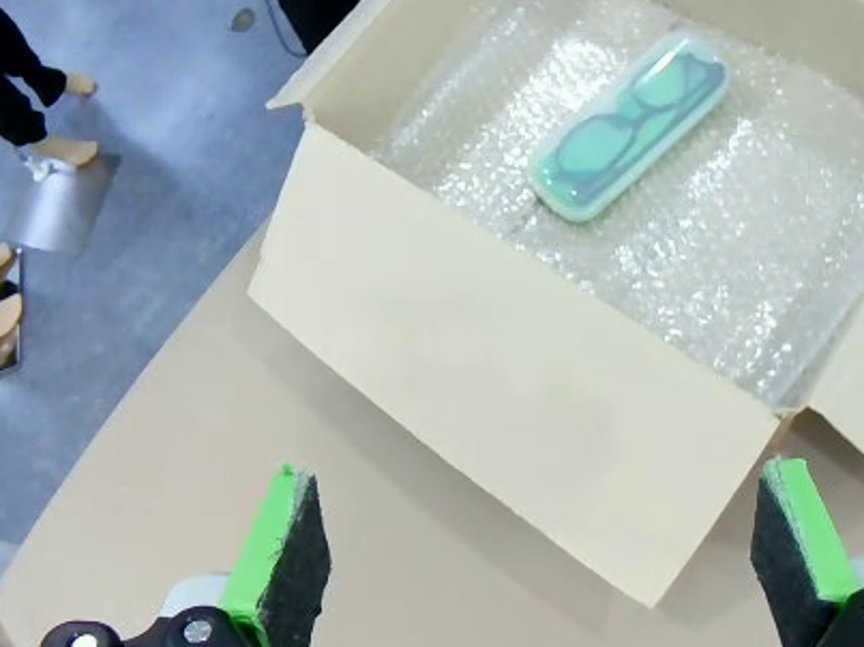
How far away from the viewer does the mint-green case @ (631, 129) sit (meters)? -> 0.517 meters
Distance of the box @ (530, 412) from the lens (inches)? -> 16.3 inches
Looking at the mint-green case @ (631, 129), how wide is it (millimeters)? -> 57 millimeters
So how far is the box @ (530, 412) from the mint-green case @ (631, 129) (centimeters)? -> 21.3 centimeters
